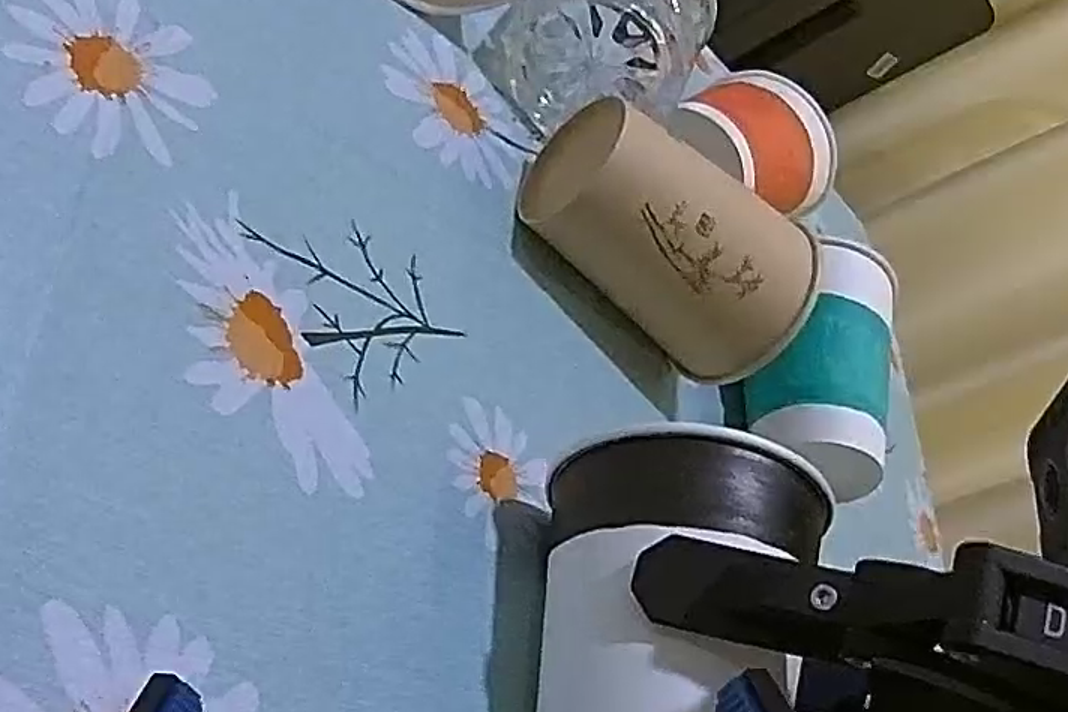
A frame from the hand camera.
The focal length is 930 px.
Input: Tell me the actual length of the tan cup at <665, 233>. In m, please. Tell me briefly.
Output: That's around 0.103 meters.
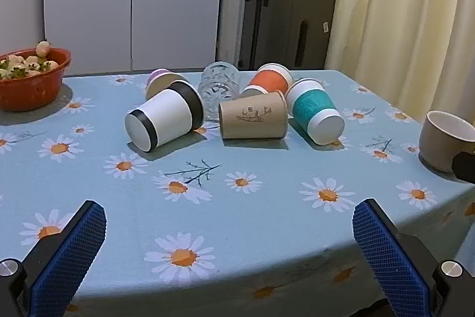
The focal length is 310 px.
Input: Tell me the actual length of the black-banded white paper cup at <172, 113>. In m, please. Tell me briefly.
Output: That's around 0.107 meters.
